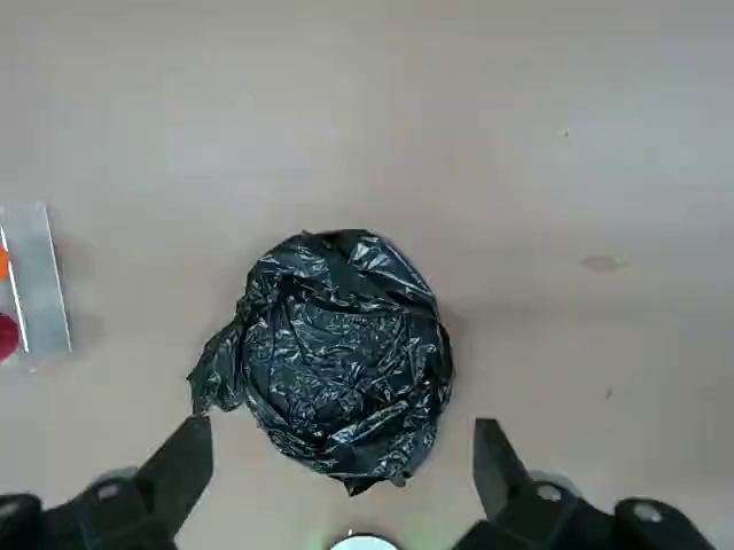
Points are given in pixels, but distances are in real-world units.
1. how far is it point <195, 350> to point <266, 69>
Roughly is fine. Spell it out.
Four hundred twenty-four millimetres.
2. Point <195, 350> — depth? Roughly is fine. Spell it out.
Six hundred eighty-four millimetres.
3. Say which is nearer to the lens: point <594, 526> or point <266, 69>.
Point <594, 526>.
